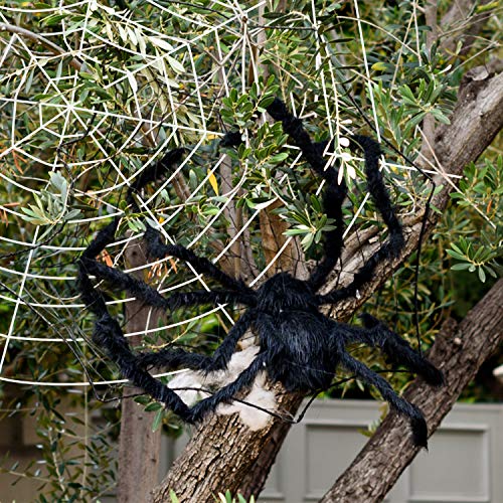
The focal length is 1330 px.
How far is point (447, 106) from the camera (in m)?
4.047
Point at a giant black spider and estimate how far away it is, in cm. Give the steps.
Position in the image: (269, 307)
Edge pixels: (91, 310), (432, 364)
Size in pixels = √((432 - 91)² + (364 - 310)²) = 345 px
True size ≈ 80.0 cm
Distance from the camera = focal length × true size / size in pixels = 1330 × 80.0 / 345 = 308.4 cm
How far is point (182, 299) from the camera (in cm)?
312.3
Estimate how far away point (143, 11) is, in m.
3.879
